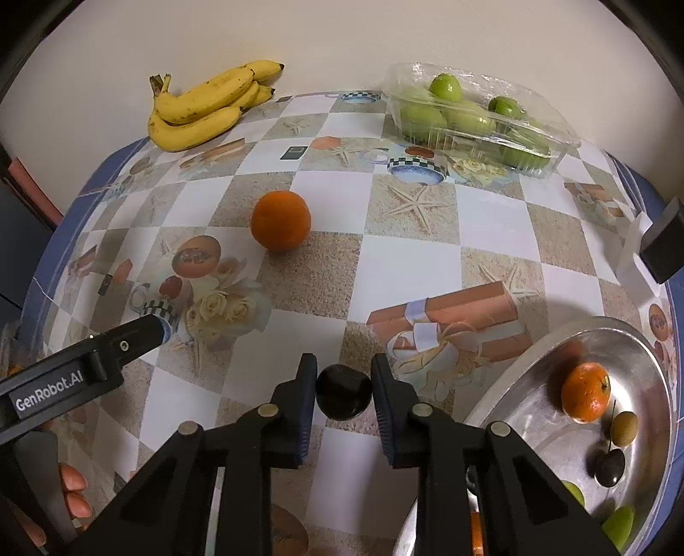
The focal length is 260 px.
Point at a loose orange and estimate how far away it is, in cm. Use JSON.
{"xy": [279, 220], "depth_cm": 15.2}
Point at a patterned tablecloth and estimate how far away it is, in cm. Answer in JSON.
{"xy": [410, 265], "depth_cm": 16.2}
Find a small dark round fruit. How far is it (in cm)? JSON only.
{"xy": [342, 397], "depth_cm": 11.5}
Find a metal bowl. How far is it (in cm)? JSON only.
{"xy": [530, 411], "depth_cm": 11.2}
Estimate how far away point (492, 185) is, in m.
0.18
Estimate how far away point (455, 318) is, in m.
0.14
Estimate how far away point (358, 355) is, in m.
0.14
